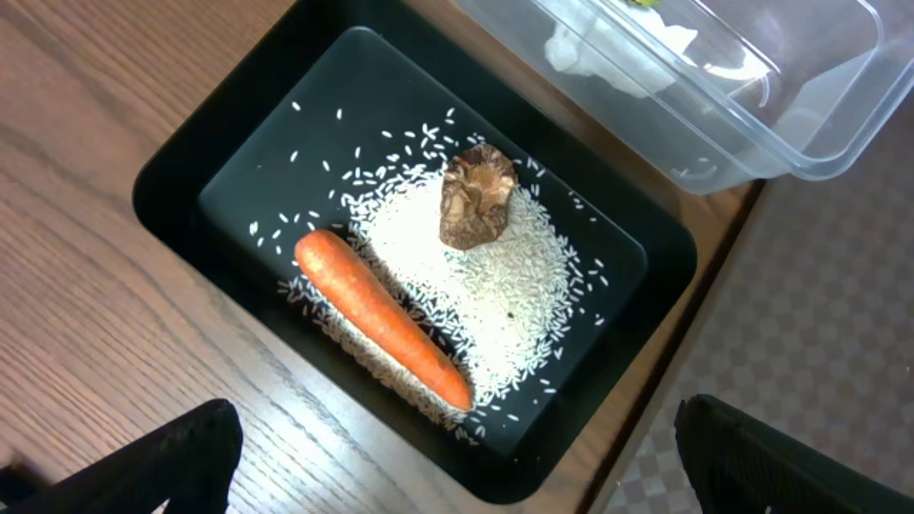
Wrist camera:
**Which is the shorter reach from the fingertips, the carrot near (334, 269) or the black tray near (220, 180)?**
The carrot

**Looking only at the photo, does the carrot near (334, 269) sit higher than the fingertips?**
Yes

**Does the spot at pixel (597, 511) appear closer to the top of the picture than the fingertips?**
No

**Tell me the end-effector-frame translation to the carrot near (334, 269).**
Left: 0.068 m, then down: 0.045 m, then forward: 0.154 m

